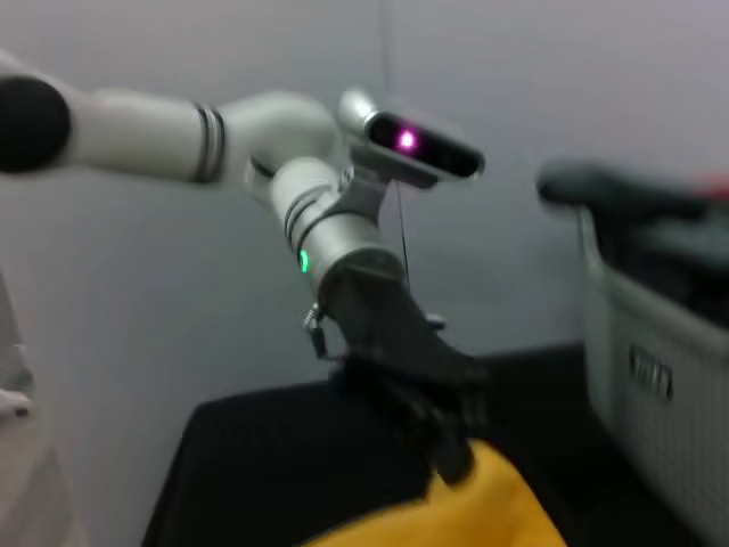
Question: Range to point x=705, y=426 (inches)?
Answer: 16 inches.

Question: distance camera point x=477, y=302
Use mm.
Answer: 754 millimeters.

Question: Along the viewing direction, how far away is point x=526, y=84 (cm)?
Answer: 70 centimeters.

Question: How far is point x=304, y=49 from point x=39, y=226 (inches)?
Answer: 12 inches.

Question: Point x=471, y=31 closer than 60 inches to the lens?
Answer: Yes.

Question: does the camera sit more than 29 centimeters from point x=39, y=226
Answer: Yes.

